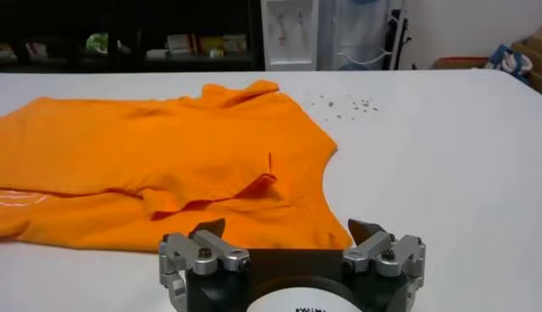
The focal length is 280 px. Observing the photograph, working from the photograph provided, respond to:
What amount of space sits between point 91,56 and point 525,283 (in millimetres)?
2168

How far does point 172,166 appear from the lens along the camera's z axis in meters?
0.346

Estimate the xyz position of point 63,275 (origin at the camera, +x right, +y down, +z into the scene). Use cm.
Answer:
(-18.4, 10.1, 24.2)

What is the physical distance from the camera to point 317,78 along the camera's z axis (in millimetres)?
550

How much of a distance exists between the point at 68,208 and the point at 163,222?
0.115 meters

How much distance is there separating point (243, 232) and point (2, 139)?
0.421 meters

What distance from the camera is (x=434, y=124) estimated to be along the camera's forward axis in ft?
1.312

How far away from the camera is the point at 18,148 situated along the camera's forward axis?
0.396m

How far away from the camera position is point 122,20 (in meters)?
1.208

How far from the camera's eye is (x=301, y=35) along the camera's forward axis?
1517mm

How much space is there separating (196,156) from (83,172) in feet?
0.461

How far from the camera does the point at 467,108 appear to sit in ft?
1.416

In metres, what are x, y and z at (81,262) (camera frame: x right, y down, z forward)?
(-0.174, 0.093, 0.251)

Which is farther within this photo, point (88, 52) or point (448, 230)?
point (88, 52)

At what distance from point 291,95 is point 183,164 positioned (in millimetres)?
238

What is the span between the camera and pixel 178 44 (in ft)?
6.003

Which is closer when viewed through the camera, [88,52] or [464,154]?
[464,154]

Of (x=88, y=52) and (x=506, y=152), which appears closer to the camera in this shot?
(x=506, y=152)

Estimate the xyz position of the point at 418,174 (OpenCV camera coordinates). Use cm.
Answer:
(16.8, 1.6, 32.1)

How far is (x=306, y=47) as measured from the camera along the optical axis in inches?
61.23

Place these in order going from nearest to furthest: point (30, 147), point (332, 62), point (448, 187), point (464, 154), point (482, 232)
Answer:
point (482, 232) < point (448, 187) < point (464, 154) < point (30, 147) < point (332, 62)

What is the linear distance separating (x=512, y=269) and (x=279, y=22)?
1.510 metres

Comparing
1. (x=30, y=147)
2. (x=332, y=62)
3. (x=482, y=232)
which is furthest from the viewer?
(x=332, y=62)
